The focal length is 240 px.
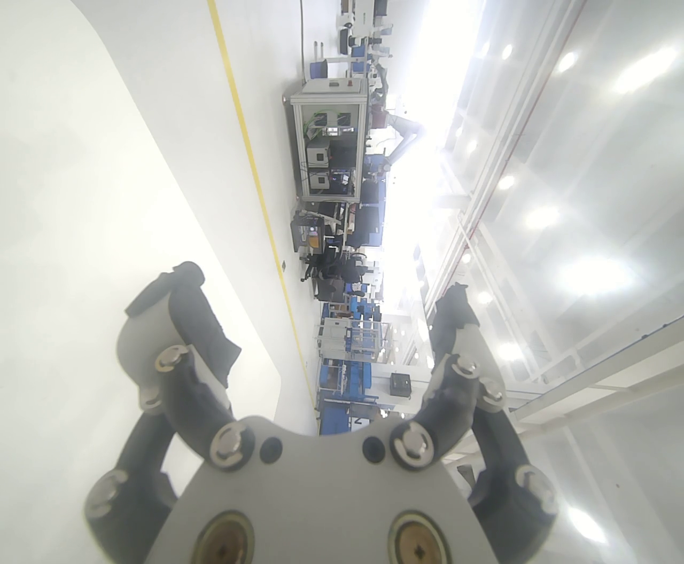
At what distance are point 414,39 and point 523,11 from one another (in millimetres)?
1869

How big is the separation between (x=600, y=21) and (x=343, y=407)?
7.579 m

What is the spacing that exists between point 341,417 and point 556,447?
12.531ft

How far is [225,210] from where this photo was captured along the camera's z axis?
5.201 feet

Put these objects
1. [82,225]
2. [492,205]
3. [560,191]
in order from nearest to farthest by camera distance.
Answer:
[82,225], [560,191], [492,205]

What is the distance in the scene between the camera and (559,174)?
378.8cm

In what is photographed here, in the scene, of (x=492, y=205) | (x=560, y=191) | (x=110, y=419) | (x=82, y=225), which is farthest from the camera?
(x=492, y=205)

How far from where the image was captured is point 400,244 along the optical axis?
240.31 inches

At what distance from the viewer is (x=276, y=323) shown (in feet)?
8.758

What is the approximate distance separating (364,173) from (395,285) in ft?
12.636

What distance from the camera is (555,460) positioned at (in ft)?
13.051

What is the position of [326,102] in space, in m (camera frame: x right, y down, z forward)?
(-0.025, -1.952, 2.626)

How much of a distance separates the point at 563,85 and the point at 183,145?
220.84 inches

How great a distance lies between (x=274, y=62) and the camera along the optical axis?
7.154 ft

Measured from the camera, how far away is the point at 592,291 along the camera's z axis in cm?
341.8

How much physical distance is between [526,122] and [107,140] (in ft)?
20.400

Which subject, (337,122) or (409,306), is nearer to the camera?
(337,122)

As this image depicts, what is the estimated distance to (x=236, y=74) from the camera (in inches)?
63.45

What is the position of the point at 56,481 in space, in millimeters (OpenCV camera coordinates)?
(-246, 182, 215)

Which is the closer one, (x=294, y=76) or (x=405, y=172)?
(x=294, y=76)

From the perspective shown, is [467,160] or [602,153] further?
[467,160]

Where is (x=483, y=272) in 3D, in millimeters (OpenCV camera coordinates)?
(3399, -176, 5251)

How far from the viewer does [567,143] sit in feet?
12.086
